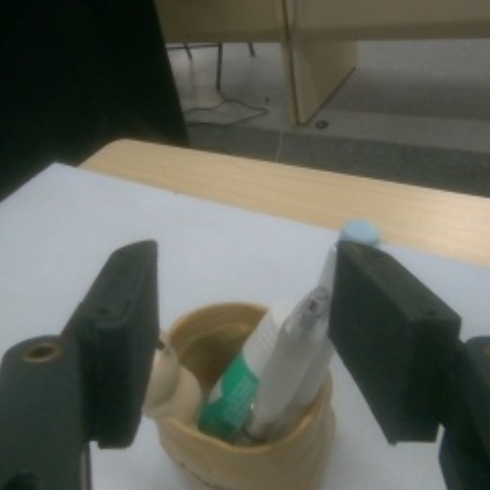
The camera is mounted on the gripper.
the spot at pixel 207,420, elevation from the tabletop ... 0.07 m.
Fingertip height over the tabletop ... 0.16 m.
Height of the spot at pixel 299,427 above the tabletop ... 0.08 m.
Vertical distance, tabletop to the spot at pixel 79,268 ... 0.00 m.
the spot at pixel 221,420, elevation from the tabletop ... 0.07 m.
